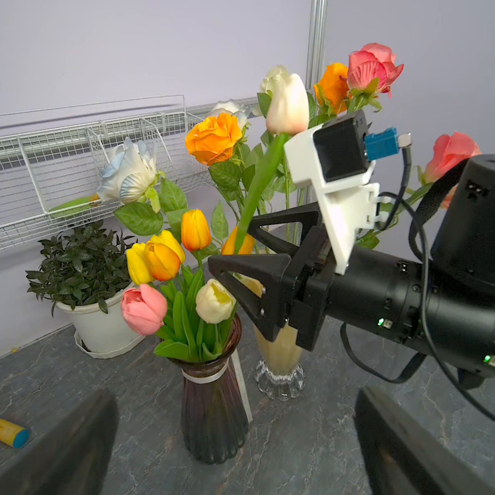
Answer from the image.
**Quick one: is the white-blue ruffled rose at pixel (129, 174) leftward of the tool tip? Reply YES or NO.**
YES.

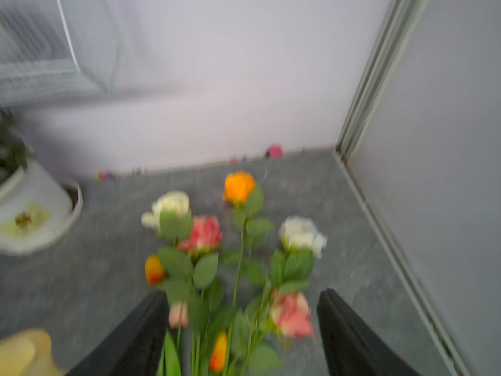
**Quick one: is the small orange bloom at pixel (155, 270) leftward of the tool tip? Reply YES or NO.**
YES.

